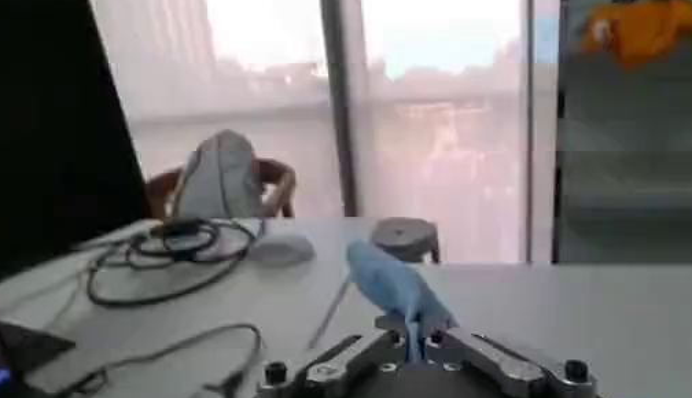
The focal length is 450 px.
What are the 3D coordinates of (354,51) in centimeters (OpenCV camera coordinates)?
(3.8, -55.6, 172.6)

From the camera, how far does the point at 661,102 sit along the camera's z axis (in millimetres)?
1273

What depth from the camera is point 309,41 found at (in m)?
1.775

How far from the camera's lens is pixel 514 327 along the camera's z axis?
476mm

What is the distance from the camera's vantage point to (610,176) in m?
1.155

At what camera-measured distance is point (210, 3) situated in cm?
184.7

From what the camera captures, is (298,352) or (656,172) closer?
(298,352)

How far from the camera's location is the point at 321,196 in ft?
6.433

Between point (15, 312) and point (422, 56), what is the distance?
1.400 metres

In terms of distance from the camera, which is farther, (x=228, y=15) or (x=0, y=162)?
(x=228, y=15)

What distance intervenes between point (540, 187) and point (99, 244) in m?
1.396

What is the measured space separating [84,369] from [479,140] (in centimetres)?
144.4

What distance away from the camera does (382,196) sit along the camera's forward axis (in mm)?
1861

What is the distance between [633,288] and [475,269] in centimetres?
19.6

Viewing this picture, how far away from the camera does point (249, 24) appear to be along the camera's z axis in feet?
5.990

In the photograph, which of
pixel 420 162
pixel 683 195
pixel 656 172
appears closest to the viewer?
pixel 683 195

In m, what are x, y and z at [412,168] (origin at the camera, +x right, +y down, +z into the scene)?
(0.266, -0.121, 1.781)
